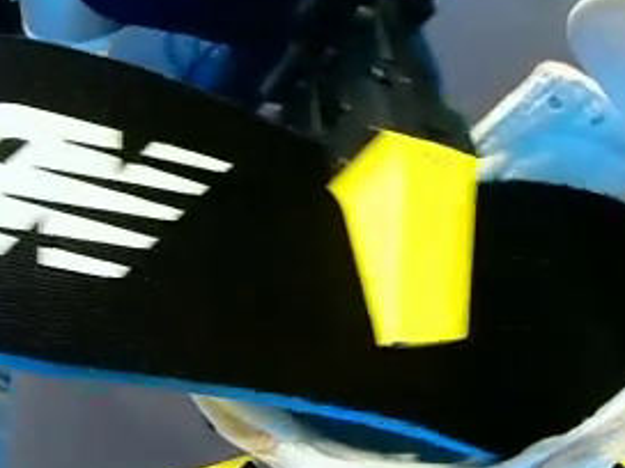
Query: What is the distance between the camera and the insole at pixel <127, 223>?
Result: 7.5 cm.
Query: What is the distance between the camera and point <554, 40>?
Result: 27.3 cm.
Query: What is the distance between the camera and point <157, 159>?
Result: 8.0 cm.
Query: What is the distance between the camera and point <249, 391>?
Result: 7.5 cm.
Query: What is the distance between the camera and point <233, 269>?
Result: 8.2 cm.
